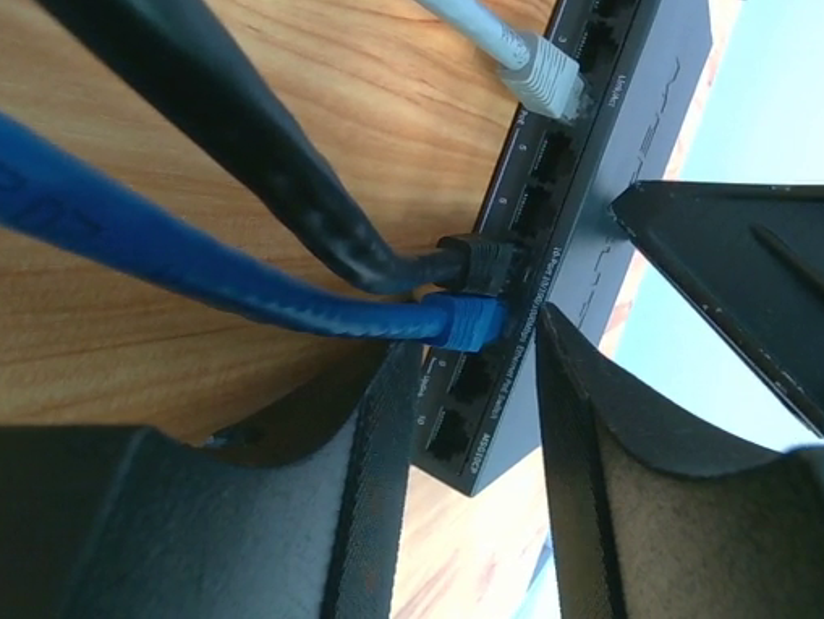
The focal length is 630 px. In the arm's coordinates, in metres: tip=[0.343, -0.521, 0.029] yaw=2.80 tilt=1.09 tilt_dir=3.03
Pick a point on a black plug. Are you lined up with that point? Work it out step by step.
Black plug: pixel (470, 261)
Spot straight below the gripper: (475, 321)
Gap right in the image ≈ -0.006 m
Gap up in the image ≈ 0.022 m
Image right, in the arm's axes = (cos(yaw), sin(yaw)) = (cos(2.80), sin(2.80)) = (-0.942, 0.335)
Image up, in the arm's axes = (-sin(yaw), cos(yaw)) = (-0.335, -0.942)
Move = gap right × image right + gap up × image up = -0.006 × (-0.942, 0.335) + 0.022 × (-0.335, -0.942) = (-0.002, -0.023) m
New position = tip + move = (0.343, -0.521) + (-0.002, -0.023) = (0.341, -0.544) m
Distance to move = √((-0.002)² + (-0.023)²) = 0.023 m
Lined up (within 0.02 m)? 0.023 ≥ 0.02, so no
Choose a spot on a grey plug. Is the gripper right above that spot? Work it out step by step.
Grey plug: pixel (543, 85)
Spot straight below the gripper: (475, 321)
Gap right in the image ≈ 0.025 m
Gap up in the image ≈ 0.050 m
Image right, in the arm's axes = (cos(yaw), sin(yaw)) = (cos(2.80), sin(2.80)) = (-0.942, 0.335)
Image up, in the arm's axes = (-sin(yaw), cos(yaw)) = (-0.335, -0.942)
Move = gap right × image right + gap up × image up = 0.025 × (-0.942, 0.335) + 0.050 × (-0.335, -0.942) = (-0.040, -0.039) m
New position = tip + move = (0.343, -0.521) + (-0.040, -0.039) = (0.303, -0.560) m
Distance to move = √((-0.040)² + (-0.039)²) = 0.056 m
Lined up (within 0.02 m)? 0.056 ≥ 0.02, so no
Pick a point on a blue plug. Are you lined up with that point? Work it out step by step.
Blue plug: pixel (467, 320)
Spot straight below the gripper: (475, 321)
Gap right in the image ≈ -0.009 m
Gap up in the image ≈ 0.010 m
Image right, in the arm's axes = (cos(yaw), sin(yaw)) = (cos(2.80), sin(2.80)) = (-0.942, 0.335)
Image up, in the arm's axes = (-sin(yaw), cos(yaw)) = (-0.335, -0.942)
Move = gap right × image right + gap up × image up = -0.009 × (-0.942, 0.335) + 0.010 × (-0.335, -0.942) = (0.005, -0.012) m
New position = tip + move = (0.343, -0.521) + (0.005, -0.012) = (0.348, -0.533) m
Distance to move = √(0.005² + (-0.012)²) = 0.013 m
Lined up (within 0.02 m)? 0.013 < 0.02, so yes
